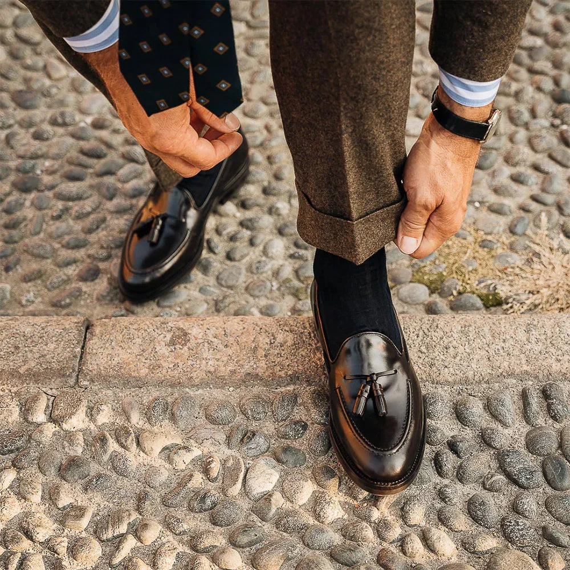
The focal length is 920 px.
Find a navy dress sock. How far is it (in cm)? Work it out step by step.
Position in the image: (354, 298)
Edge pixels: (318, 249), (400, 350)
Apparent size = √((400 - 318)² + (350 - 249)²) = 130 px
Real size ≈ 16.7 cm
Distance = focal length · real size / apparent size = 920 · 16.7 / 130 = 118.2 cm
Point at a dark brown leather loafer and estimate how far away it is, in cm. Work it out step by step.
Position in the image: (374, 410)
Edge pixels: (314, 281), (394, 492)
Apparent size = √((394 - 314)² + (492 - 281)²) = 226 px
Real size ≈ 27.8 cm
Distance = focal length · real size / apparent size = 920 · 27.8 / 226 = 113.2 cm
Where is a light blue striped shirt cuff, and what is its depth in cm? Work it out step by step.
Position in the image: (468, 89)
Edge pixels: (439, 82), (496, 96)
Apparent size = √((496 - 439)² + (96 - 82)²) = 59 px
Real size ≈ 6.3 cm
Distance = focal length · real size / apparent size = 920 · 6.3 / 59 = 98.2 cm
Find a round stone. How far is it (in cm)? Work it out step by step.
Position in the image: (261, 477)
Edge pixels: (250, 498), (272, 459)
Apparent size = √((272 - 250)² + (498 - 459)²) = 45 px
Real size ≈ 5.6 cm
Distance = focal length · real size / apparent size = 920 · 5.6 / 45 = 114.5 cm
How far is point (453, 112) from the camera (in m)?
1.024
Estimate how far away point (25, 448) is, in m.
1.193
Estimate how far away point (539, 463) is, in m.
1.159
